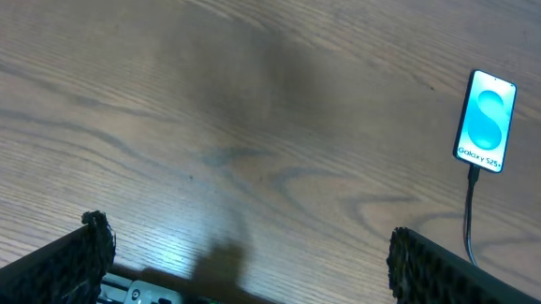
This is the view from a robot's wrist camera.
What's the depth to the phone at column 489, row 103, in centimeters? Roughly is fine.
around 48cm
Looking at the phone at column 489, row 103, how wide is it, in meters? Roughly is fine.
around 0.08m
